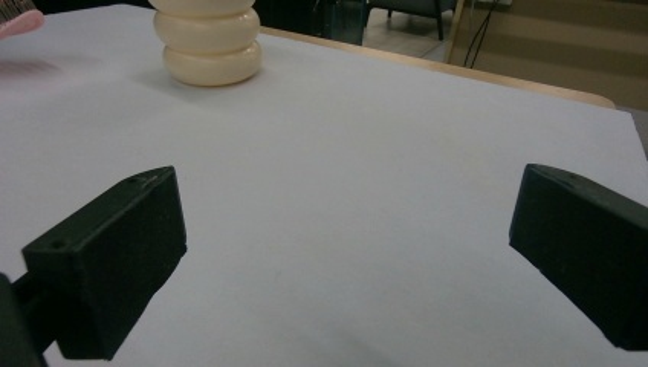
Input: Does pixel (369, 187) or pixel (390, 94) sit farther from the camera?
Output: Pixel (390, 94).
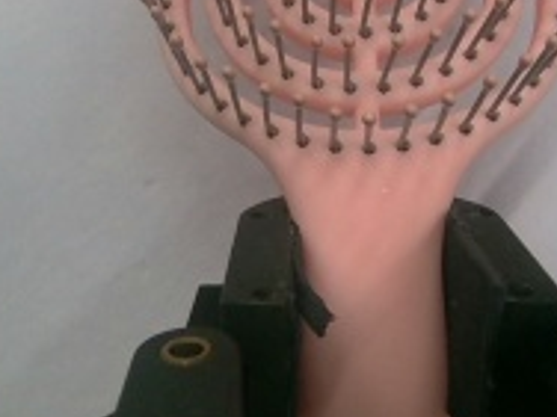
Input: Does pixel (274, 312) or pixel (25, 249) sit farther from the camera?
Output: Pixel (25, 249).
